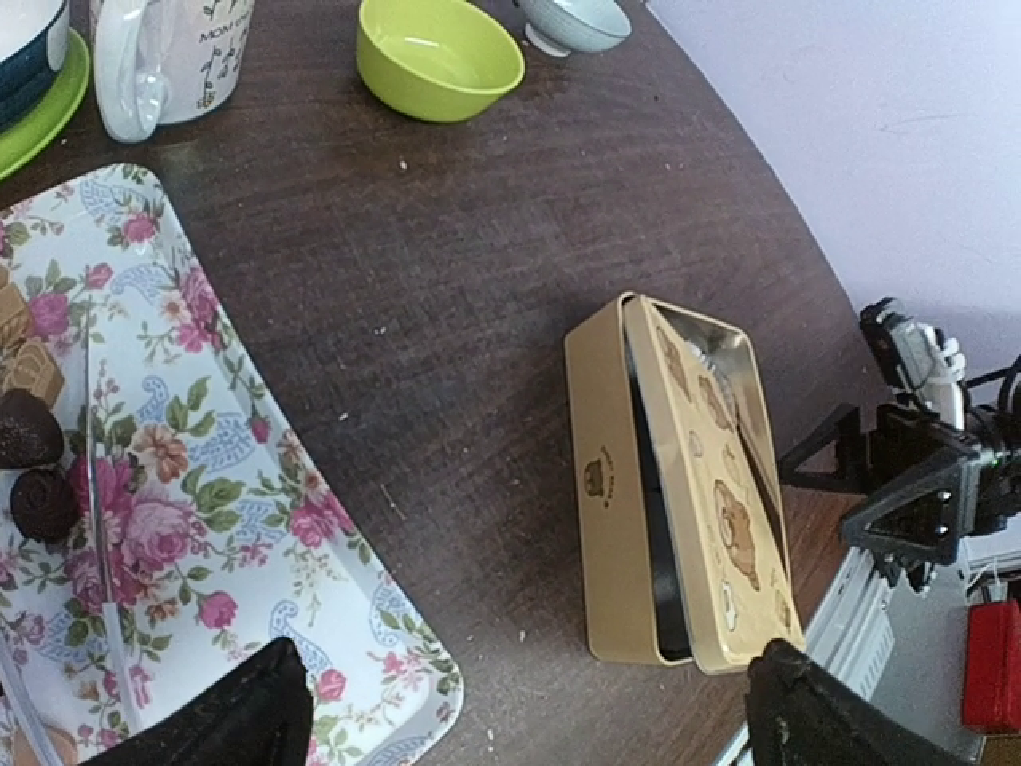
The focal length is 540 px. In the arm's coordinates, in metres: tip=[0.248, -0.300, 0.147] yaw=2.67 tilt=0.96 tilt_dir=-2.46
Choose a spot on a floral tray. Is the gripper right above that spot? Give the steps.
Floral tray: at (240, 529)
Going straight down, the gripper lands at: (366, 642)
Offset right in the picture ≈ -0.056 m
Offset up in the picture ≈ 0.040 m
Picture right, in the arm's axes = (cos(yaw), sin(yaw)) = (cos(2.67), sin(2.67)) = (-0.891, 0.454)
Picture up, in the arm's axes = (-sin(yaw), cos(yaw)) = (-0.454, -0.891)
Move = offset right · picture right + offset up · picture up = -0.056 · (-0.891, 0.454) + 0.040 · (-0.454, -0.891) = (0.032, -0.061) m
Goal = tip + move = (0.248, -0.300) + (0.032, -0.061) = (0.280, -0.361) m
Distance to move = √(0.032² + (-0.061)²) = 0.069 m
Lined up (within 0.02 m)? 0.069 ≥ 0.02, so no
